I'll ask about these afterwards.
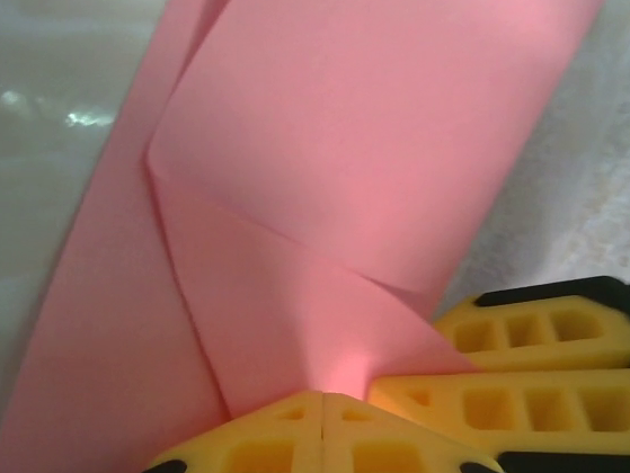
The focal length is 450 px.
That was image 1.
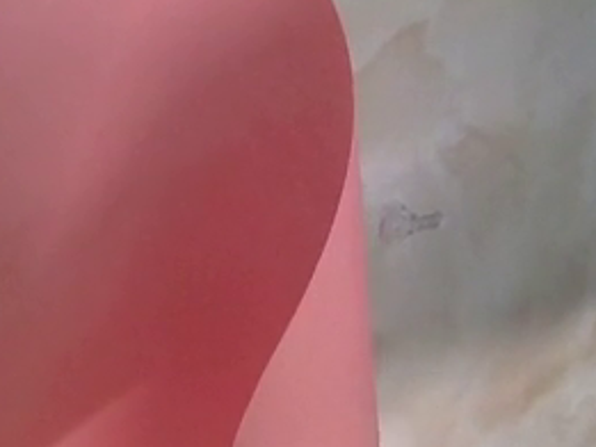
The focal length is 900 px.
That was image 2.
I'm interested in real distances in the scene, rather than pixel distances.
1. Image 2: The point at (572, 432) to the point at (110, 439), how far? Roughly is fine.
0.13 m
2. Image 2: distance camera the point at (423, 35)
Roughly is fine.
0.13 m
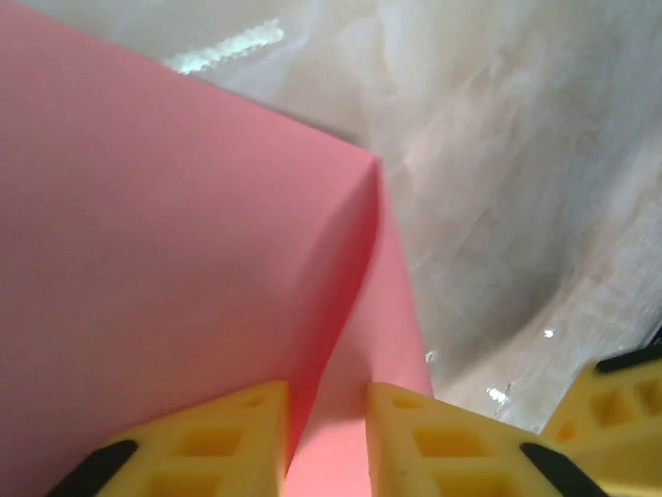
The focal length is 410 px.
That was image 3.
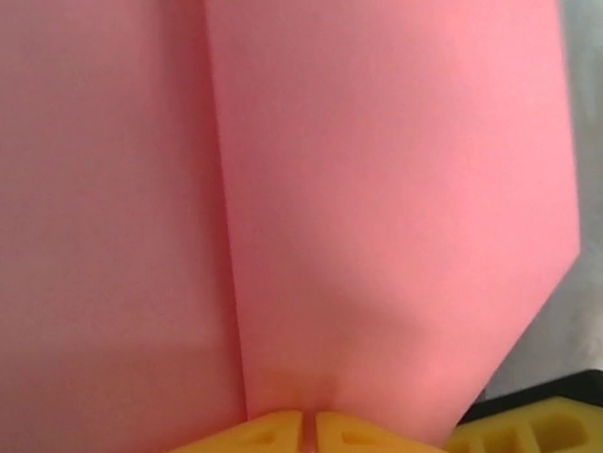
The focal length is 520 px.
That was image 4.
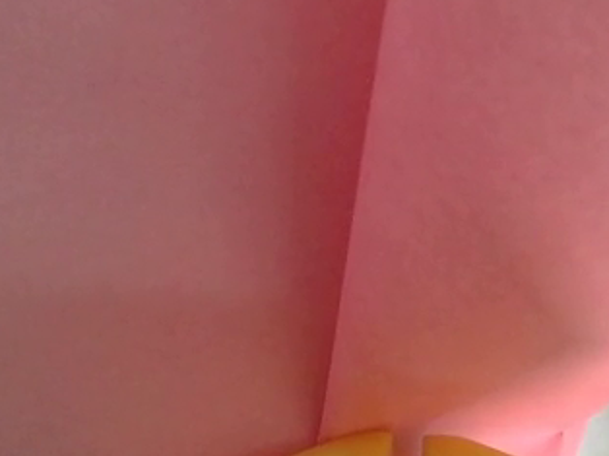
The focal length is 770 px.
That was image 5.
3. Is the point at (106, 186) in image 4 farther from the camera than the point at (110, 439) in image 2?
No
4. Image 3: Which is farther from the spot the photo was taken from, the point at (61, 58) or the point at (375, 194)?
The point at (375, 194)
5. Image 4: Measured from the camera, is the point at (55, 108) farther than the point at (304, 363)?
No
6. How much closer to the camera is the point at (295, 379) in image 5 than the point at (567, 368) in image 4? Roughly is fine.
0.07 m
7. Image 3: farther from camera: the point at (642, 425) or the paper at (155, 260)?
The point at (642, 425)
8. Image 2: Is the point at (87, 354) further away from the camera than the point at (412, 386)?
No
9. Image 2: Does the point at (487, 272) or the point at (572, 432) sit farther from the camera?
The point at (572, 432)
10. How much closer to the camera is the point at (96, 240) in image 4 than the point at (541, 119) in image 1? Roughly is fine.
0.07 m
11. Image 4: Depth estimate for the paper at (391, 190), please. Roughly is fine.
0.09 m
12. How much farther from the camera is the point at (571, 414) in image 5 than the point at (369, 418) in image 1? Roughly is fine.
0.03 m
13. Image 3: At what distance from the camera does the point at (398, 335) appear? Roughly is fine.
0.11 m
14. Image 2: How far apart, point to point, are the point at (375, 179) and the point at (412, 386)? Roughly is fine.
0.04 m
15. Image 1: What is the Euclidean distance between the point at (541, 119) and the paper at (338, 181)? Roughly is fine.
0.09 m
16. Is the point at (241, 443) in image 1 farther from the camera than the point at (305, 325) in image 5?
No
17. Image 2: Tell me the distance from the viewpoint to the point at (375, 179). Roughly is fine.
0.14 m
